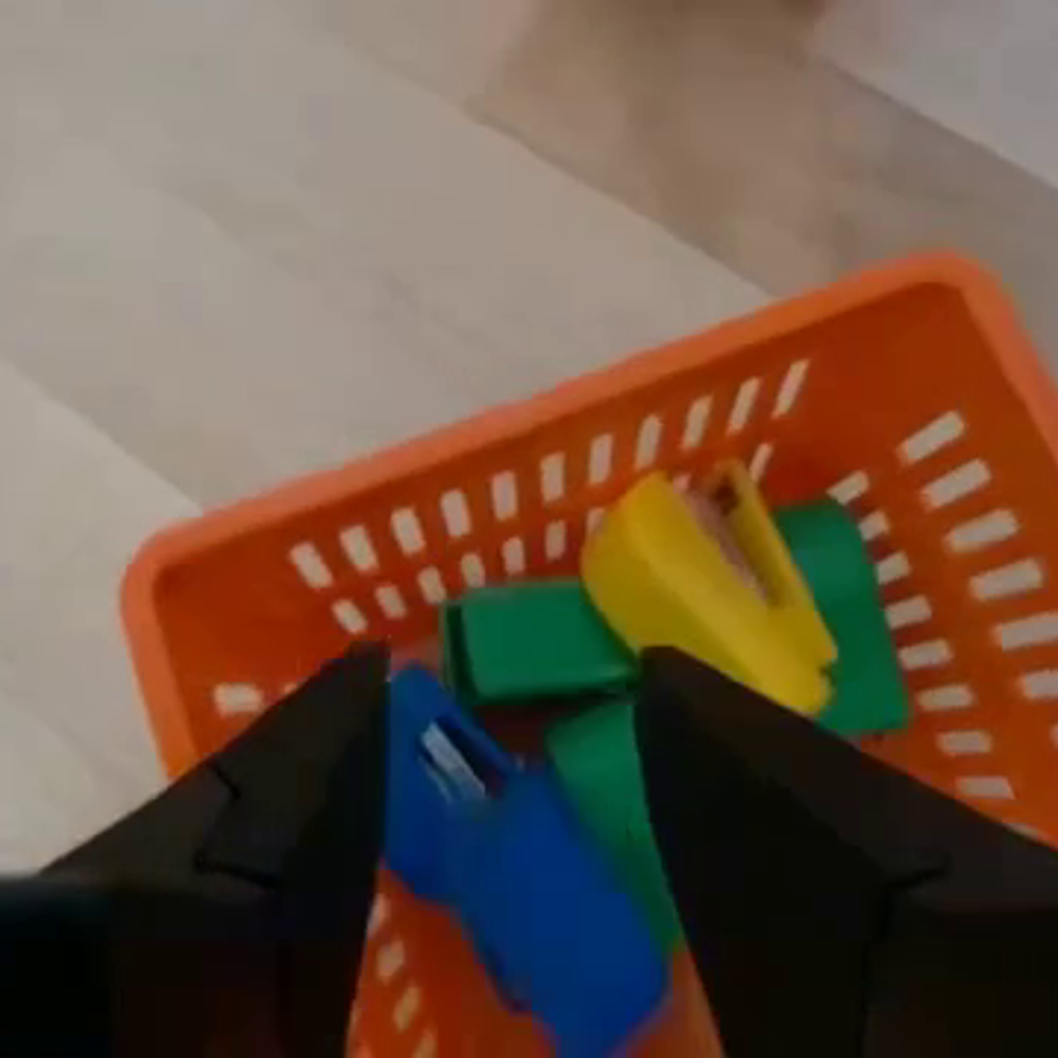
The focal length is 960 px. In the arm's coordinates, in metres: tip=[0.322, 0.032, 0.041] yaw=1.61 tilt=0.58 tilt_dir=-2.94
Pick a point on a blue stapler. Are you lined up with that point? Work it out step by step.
Blue stapler: at (445, 771)
Going straight down, the gripper lands at: (526, 698)
Offset right in the picture ≈ -0.011 m
Offset up in the picture ≈ -0.010 m
Picture right, in the arm's axes = (cos(yaw), sin(yaw)) = (cos(1.61), sin(1.61)) = (-0.039, 0.999)
Picture up, in the arm's axes = (-sin(yaw), cos(yaw)) = (-0.999, -0.039)
Move = offset right × picture right + offset up × picture up = -0.011 × (-0.039, 0.999) + (-0.010) × (-0.999, -0.039) = (0.010, -0.011) m
New position = tip + move = (0.322, 0.032) + (0.010, -0.011) = (0.332, 0.021) m
Length of the move = √(0.010² + (-0.011)²) = 0.015 m
Lined up (within 0.02 m)? 0.015 < 0.02, so yes
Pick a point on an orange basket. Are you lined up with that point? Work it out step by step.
Orange basket: at (1027, 559)
Going straight down, the gripper lands at: (526, 698)
Offset right in the picture ≈ 0.064 m
Offset up in the picture ≈ 0.017 m
Picture right, in the arm's axes = (cos(yaw), sin(yaw)) = (cos(1.61), sin(1.61)) = (-0.039, 0.999)
Picture up, in the arm's axes = (-sin(yaw), cos(yaw)) = (-0.999, -0.039)
Move = offset right × picture right + offset up × picture up = 0.064 × (-0.039, 0.999) + 0.017 × (-0.999, -0.039) = (-0.019, 0.063) m
New position = tip + move = (0.322, 0.032) + (-0.019, 0.063) = (0.303, 0.095) m
Length of the move = √((-0.019)² + 0.063²) = 0.066 m
Lined up (within 0.02 m)? 0.066 ≥ 0.02, so no
